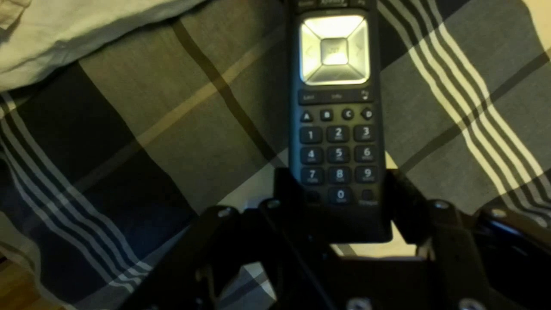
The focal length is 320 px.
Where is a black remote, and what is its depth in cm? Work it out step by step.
Position in the image: (337, 167)
Endpoints: (290, 123), (381, 118)
Size in pixels = √((381 - 290)² + (123 - 118)²) = 91 px
Physical size ≈ 4.3 cm
Distance from the camera = focal length × physical size / size in pixels = 320 × 4.3 / 91 = 15.1 cm
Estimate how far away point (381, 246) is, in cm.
28.4
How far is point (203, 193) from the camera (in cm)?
26.0
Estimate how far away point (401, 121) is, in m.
0.265
